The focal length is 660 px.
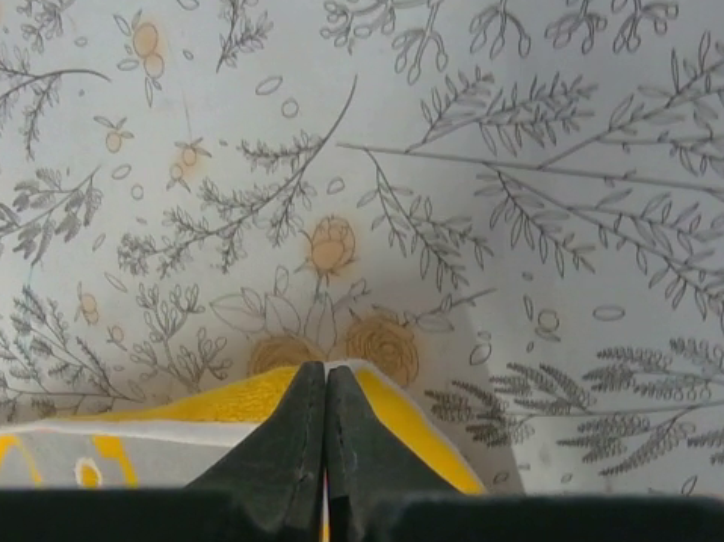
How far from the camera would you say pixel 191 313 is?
0.26 m

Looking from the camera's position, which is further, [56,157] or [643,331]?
[56,157]

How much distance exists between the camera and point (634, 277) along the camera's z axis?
0.18 metres

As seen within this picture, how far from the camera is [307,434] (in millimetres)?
97

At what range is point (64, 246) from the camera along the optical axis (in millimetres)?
283

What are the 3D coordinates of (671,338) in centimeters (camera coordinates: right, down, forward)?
(8.2, 1.8, 17.6)

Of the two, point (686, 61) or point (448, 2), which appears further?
point (448, 2)

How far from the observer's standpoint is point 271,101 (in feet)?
0.73

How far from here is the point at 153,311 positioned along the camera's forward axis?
265 millimetres

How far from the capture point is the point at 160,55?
24.0 cm

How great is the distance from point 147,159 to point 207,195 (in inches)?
1.27

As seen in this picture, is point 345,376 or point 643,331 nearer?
point 345,376

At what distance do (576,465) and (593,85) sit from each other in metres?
0.11

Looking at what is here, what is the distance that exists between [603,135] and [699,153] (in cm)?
2.3

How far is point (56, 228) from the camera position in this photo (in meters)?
0.28

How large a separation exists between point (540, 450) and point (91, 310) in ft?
0.64

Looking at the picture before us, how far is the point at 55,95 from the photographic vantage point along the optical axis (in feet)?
0.89

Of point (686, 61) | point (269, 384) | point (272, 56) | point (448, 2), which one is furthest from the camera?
point (269, 384)

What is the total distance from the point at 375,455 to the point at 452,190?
12.2 centimetres

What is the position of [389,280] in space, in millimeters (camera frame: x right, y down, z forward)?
(8, 3, 212)

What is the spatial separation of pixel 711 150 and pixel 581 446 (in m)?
0.09

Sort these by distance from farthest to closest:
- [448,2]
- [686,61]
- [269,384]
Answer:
[269,384], [448,2], [686,61]

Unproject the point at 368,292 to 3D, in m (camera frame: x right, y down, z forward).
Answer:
(0.002, 0.007, 0.216)
